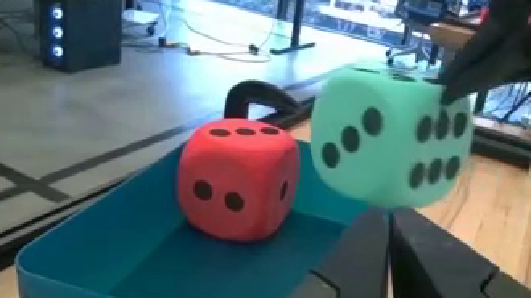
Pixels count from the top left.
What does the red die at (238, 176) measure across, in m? Roughly 0.101 m.
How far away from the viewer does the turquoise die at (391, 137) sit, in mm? Roughly 306 mm.
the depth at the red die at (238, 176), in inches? Roughly 15.6 in.
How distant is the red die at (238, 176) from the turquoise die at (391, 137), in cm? Roughly 14.4 cm.
